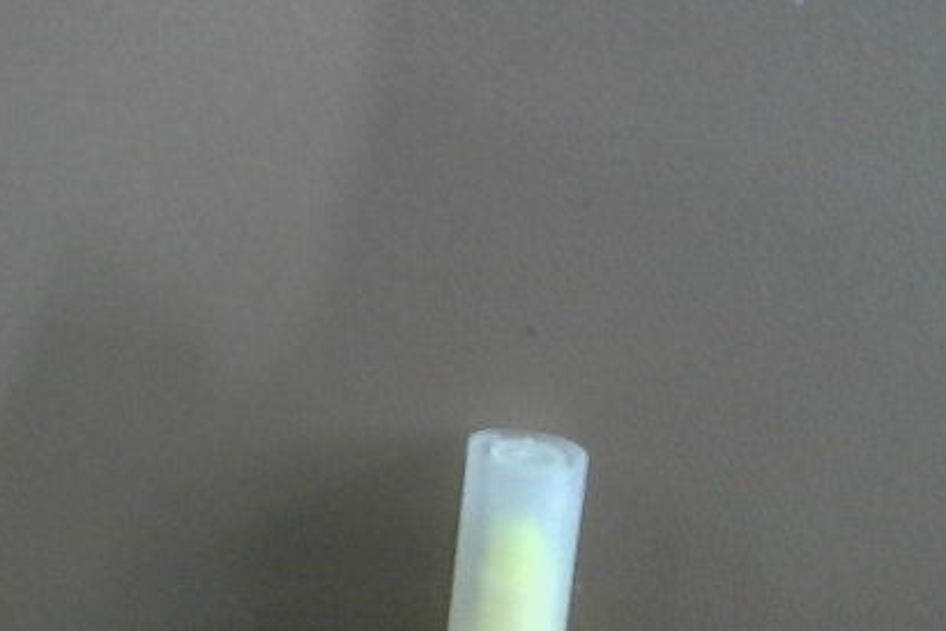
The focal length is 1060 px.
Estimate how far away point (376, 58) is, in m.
0.141
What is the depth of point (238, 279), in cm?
14.5
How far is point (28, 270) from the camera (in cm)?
14.5
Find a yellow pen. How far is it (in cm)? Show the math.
Position in the image: (525, 475)
Opposite edges: (453, 587), (568, 601)
Size in pixels = √((568 - 453)² + (601 - 587)²) = 116 px
Physical size ≈ 1.5 cm
Depth = focal length · physical size / size in pixels = 1060 · 1.5 / 116 = 13.7 cm
